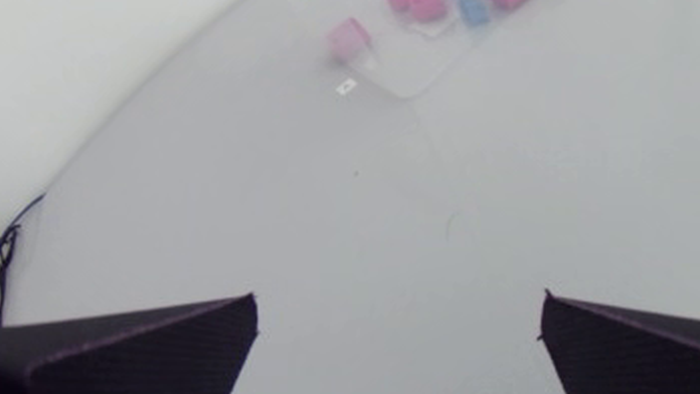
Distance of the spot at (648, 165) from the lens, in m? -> 0.246
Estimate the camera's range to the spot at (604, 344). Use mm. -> 73
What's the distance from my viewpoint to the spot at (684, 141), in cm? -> 24.0
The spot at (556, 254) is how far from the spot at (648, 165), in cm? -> 8.7
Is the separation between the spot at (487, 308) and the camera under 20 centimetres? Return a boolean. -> False
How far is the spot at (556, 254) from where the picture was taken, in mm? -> 248
